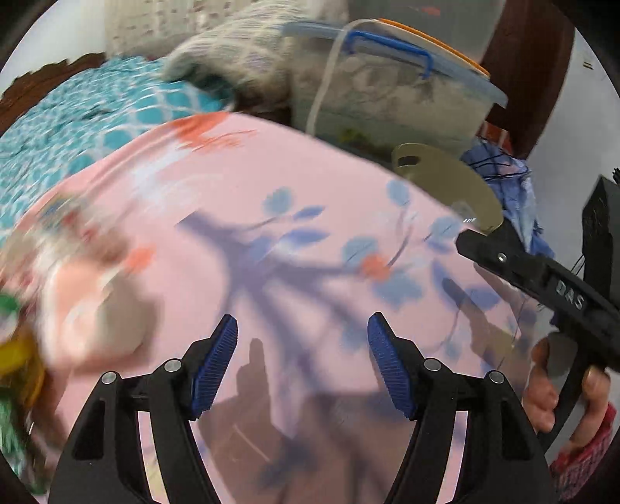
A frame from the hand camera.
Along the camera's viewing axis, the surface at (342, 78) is 356 mm out.
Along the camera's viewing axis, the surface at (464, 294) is 178 mm out.
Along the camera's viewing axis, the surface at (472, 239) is 128 mm out.
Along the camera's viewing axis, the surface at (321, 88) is 391 mm out.
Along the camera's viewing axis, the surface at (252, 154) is 281 mm out.
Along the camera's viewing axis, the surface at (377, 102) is 367 mm out.
